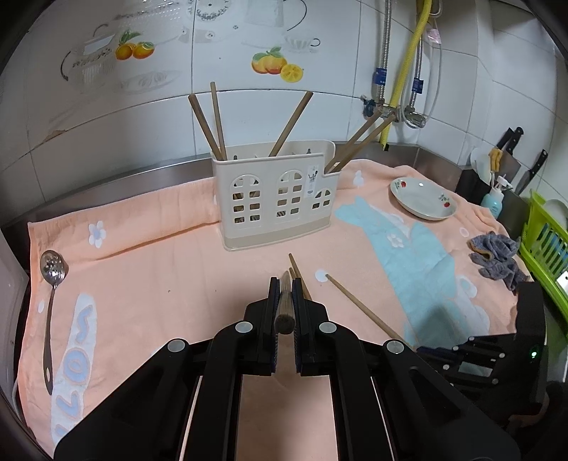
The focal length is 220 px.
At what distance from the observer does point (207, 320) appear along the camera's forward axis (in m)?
0.229

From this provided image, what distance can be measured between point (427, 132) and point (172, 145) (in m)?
0.701

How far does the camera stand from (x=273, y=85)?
32.4cm

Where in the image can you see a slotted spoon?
[52, 284]

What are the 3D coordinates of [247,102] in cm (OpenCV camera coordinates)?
(-6.6, -21.6, 32.5)

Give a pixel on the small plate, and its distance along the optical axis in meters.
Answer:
(422, 204), 0.477 meters

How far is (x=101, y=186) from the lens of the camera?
254 mm

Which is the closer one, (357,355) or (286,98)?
(357,355)

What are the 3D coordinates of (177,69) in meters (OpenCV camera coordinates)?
(-0.165, -0.244, 0.236)

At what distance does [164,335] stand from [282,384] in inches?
5.62

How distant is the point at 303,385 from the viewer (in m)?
0.177

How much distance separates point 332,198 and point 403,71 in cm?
37.9

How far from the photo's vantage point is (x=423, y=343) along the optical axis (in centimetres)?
20.9

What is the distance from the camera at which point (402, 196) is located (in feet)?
1.615

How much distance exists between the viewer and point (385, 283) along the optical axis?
0.291 m

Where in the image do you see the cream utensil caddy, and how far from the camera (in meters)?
(275, 193), 0.295 meters

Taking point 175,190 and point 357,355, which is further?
point 175,190

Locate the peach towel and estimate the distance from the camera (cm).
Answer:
[149,270], 27.6 cm

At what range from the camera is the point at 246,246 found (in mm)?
333

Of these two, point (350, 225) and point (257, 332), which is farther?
point (350, 225)

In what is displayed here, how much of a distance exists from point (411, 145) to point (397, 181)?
16.3 cm
